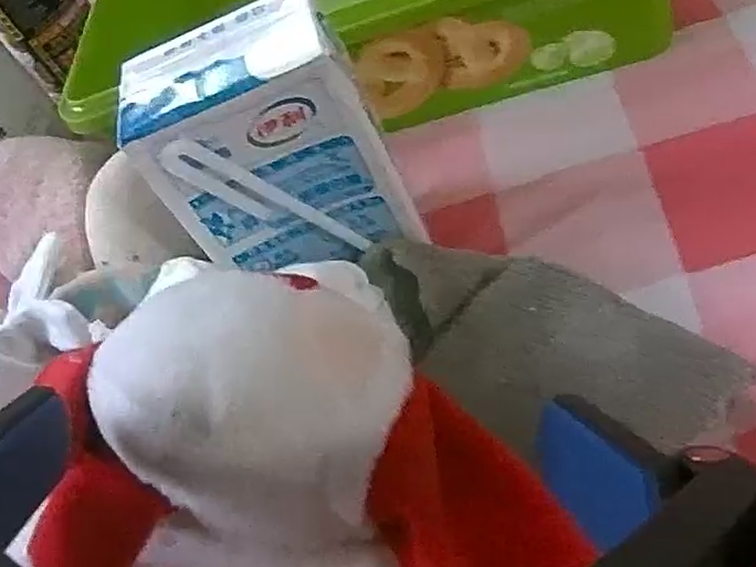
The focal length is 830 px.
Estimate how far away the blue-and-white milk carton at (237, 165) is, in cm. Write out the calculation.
Physical span ≈ 6.4 cm
Edges: (161, 201), (365, 107)
Span in pixels = √((365 - 161)² + (201 - 107)²) = 225 px
Distance = focal length · physical span / span in pixels = 830 · 6.4 / 225 = 23.6 cm
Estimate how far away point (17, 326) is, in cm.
27.6
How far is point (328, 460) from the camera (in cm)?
15.0
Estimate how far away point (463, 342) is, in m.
0.237
